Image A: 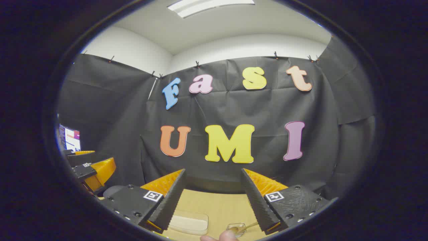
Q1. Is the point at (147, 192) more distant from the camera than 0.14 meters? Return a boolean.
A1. False

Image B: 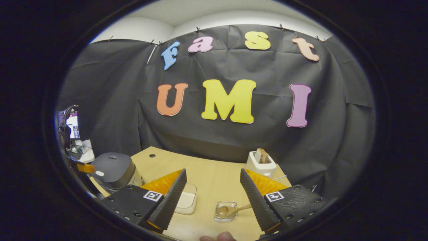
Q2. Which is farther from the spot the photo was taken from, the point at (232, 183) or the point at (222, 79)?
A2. The point at (222, 79).

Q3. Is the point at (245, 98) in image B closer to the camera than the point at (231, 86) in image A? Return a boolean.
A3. True

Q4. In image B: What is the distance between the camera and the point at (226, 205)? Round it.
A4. 0.36 meters.

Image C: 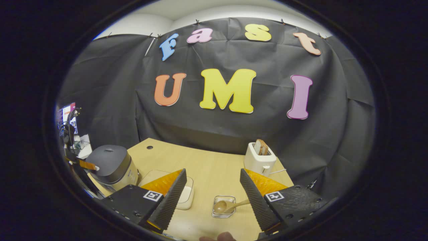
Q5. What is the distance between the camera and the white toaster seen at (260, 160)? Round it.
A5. 0.43 meters.

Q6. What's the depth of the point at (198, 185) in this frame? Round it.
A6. 0.45 meters.

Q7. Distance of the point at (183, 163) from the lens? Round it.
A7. 0.63 meters.

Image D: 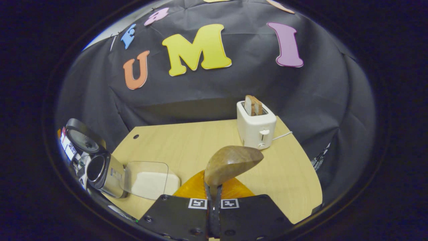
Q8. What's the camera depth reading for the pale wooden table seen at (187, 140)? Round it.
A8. 0.55 meters.

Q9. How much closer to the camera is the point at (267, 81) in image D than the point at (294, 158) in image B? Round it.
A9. 0.15 meters.

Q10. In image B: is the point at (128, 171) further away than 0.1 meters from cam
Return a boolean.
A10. True

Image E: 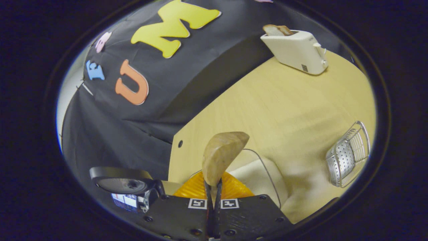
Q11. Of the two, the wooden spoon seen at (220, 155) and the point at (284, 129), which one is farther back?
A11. The point at (284, 129).

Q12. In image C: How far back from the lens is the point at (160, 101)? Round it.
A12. 0.83 meters.

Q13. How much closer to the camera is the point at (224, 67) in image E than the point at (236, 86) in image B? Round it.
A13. 0.20 meters.

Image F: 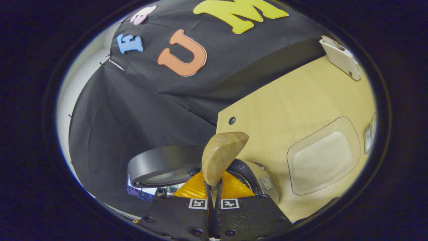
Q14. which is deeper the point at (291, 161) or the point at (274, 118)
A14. The point at (274, 118).

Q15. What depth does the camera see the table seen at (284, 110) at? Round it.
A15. 0.40 meters.

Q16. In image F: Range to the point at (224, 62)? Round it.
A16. 0.48 meters.

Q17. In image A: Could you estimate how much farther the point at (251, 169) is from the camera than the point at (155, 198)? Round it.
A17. 0.58 meters.

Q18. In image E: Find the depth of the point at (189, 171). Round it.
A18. 0.47 meters.

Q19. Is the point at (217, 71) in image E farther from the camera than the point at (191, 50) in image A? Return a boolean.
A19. False

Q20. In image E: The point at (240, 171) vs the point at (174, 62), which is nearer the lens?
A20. The point at (240, 171).

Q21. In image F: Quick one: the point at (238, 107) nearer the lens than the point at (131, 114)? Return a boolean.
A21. True

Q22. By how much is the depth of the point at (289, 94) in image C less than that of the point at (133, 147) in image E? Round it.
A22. 0.39 meters.

